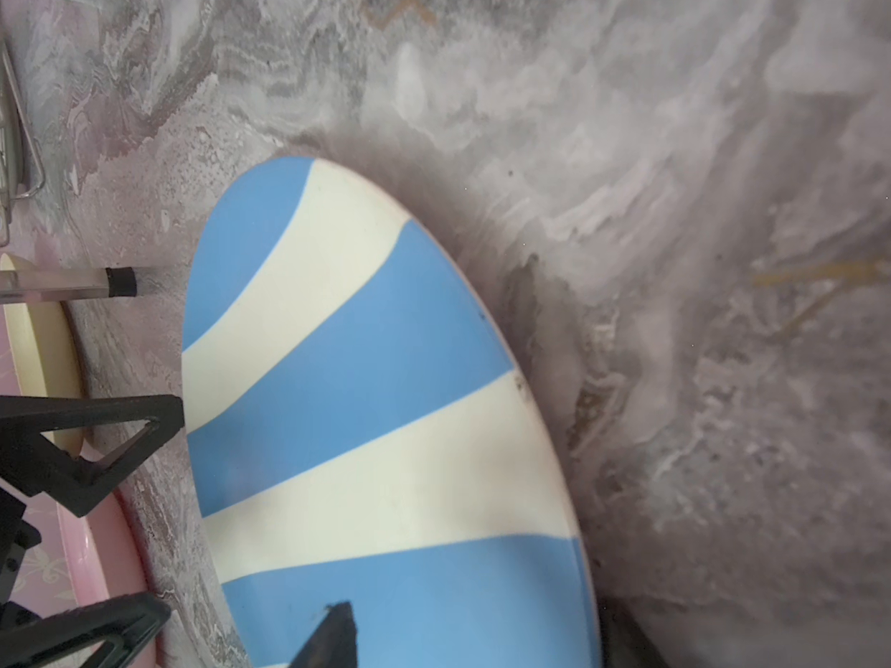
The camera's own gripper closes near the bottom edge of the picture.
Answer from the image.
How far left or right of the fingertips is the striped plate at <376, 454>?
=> Something like 26 millimeters to the left.
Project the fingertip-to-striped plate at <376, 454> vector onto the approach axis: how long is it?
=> It's 43 millimeters.
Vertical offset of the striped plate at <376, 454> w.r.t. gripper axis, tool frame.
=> Jog 8 millimeters up.
